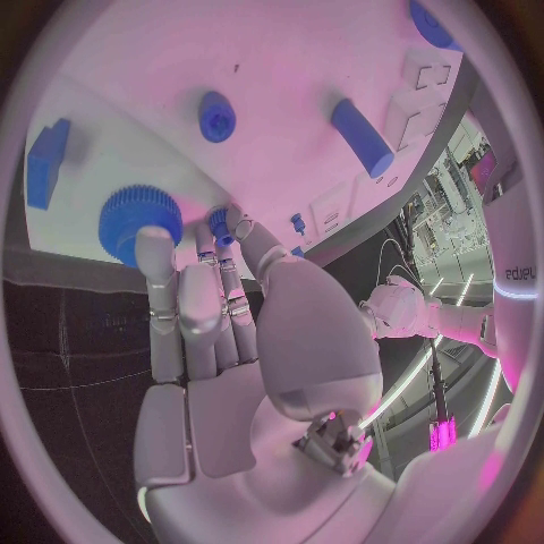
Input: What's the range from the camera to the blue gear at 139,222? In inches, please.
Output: Roughly 2.8 in.
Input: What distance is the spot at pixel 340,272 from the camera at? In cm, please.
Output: Roughly 71.6 cm.
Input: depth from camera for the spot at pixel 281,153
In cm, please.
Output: Roughly 8.4 cm.
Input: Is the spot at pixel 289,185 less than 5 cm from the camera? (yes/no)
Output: No.
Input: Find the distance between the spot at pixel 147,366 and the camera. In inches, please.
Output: Roughly 18.4 in.
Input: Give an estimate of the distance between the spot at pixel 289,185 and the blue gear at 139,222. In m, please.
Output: Roughly 0.113 m.
